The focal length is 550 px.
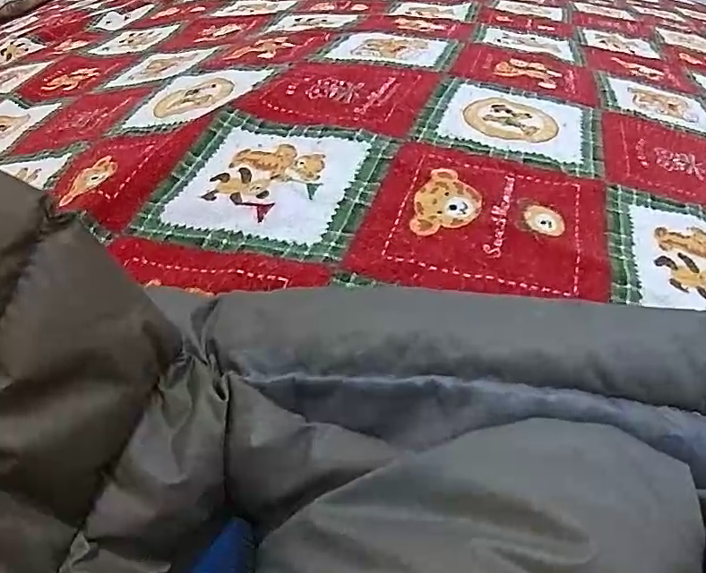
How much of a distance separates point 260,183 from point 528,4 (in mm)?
510

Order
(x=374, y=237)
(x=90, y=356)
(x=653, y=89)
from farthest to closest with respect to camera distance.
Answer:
(x=653, y=89)
(x=374, y=237)
(x=90, y=356)

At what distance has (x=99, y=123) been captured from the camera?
310 mm

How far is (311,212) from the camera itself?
20.5 centimetres

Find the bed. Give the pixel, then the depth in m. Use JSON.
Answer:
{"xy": [473, 123], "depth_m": 0.264}

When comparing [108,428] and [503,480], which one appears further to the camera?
[108,428]

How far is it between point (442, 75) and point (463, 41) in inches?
3.89

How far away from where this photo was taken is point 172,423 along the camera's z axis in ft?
0.386

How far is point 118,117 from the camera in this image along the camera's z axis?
12.27 inches

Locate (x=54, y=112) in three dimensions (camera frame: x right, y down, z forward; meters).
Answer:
(-0.221, -0.129, 0.343)

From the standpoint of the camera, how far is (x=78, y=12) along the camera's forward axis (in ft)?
2.259

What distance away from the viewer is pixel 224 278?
0.589ft

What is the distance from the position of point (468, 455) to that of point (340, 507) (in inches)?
0.99

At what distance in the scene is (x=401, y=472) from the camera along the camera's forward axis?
0.308 ft

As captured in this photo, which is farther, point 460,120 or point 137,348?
point 460,120

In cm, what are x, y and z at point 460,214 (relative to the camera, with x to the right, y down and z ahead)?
(3.9, -2.7, 20.2)

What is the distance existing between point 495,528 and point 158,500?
0.229 ft

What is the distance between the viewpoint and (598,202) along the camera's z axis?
0.211 m
